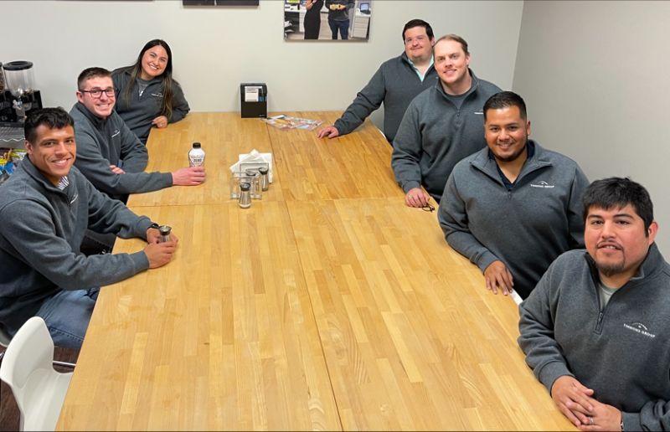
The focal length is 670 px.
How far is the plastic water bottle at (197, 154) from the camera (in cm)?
391.2
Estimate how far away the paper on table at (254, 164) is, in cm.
377.1
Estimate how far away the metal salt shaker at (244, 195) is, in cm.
351.0
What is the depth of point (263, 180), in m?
3.73
